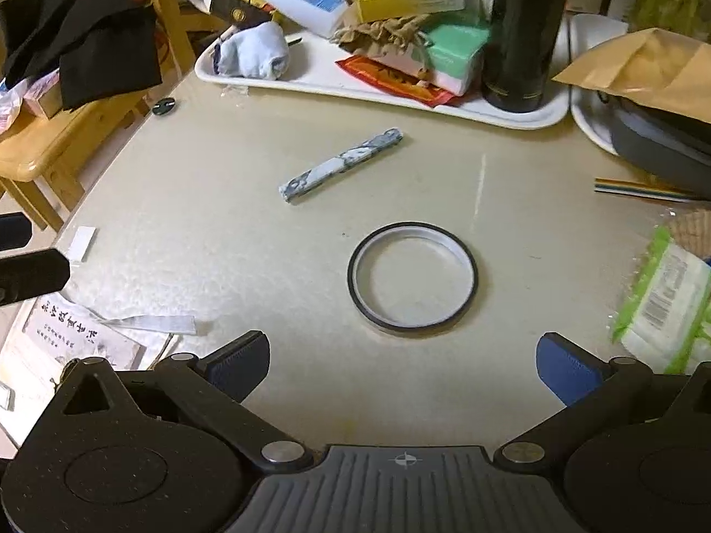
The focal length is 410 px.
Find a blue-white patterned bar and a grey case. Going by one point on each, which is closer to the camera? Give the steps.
Blue-white patterned bar: pixel (341, 163), depth ≈ 33.1 cm
Grey case: pixel (704, 163), depth ≈ 25.7 cm
Comparison: 25.7 < 33.1
Answer: grey case
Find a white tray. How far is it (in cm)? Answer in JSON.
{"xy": [543, 114], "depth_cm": 35.8}
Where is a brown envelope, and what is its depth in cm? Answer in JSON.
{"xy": [682, 76], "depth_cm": 24.9}
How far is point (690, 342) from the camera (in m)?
0.21
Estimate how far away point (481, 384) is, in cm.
24.5
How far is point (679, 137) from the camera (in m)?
0.26
